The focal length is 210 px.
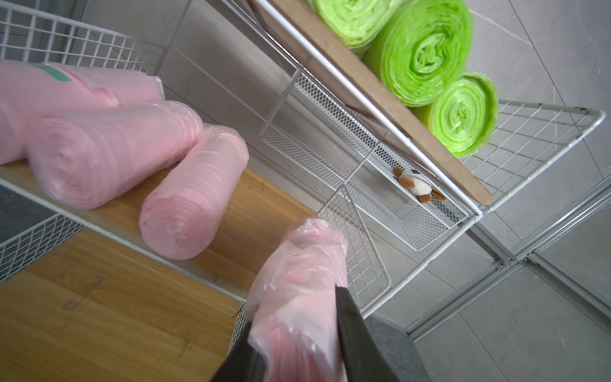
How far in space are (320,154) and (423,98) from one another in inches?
15.09

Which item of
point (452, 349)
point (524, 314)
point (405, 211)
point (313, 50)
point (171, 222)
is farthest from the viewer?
point (452, 349)

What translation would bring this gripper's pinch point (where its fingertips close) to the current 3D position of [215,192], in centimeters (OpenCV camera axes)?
(-6.2, -4.4, 5.2)

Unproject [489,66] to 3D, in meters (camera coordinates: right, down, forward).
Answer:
(0.377, -0.222, 0.436)

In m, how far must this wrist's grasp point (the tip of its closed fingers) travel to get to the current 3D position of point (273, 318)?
0.037

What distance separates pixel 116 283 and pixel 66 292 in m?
0.051

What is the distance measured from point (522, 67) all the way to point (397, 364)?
76.1cm

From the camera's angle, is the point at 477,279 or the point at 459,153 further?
the point at 477,279

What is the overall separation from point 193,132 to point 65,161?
0.108m

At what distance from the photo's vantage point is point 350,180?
510 mm

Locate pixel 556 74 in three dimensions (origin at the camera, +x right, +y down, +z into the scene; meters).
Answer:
(0.533, -0.215, 0.451)

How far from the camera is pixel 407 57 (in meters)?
0.109

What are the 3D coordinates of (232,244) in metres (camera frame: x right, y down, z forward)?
(-0.064, 0.051, 0.190)

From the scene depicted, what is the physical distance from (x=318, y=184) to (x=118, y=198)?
16.71 inches

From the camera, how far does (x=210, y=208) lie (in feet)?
0.445

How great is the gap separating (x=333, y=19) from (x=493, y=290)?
3.121 ft

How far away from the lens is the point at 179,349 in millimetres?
311

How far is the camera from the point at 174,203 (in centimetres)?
12.8

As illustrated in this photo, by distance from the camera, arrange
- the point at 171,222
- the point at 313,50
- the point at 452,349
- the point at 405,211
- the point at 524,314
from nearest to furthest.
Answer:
1. the point at 313,50
2. the point at 171,222
3. the point at 405,211
4. the point at 524,314
5. the point at 452,349

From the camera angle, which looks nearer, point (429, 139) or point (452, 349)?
point (429, 139)

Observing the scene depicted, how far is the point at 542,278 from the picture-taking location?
632 mm

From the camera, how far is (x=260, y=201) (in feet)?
0.904

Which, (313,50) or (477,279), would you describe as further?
(477,279)

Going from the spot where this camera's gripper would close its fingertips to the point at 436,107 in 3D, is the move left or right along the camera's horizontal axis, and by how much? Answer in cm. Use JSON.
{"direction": "right", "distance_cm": 8.1}

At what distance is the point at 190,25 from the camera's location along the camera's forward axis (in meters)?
0.380

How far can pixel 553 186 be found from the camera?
595 millimetres

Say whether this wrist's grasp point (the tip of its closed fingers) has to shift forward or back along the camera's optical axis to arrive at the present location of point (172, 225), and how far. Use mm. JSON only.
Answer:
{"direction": "forward", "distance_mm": 37}
